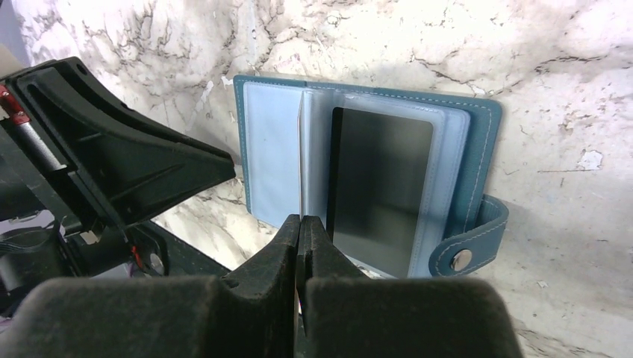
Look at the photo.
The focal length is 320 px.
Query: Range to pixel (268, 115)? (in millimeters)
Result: approx. 197mm
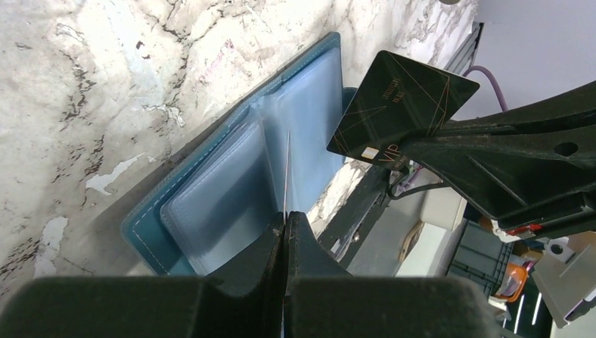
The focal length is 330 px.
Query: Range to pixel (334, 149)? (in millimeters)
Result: approx. 220mm
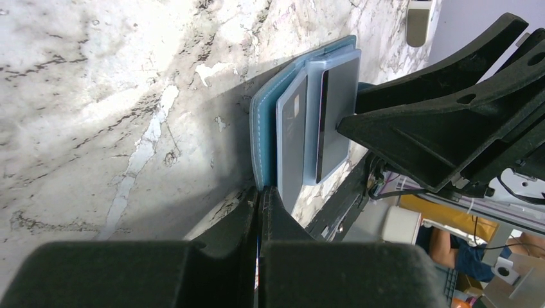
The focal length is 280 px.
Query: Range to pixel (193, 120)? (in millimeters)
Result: approx. 118mm
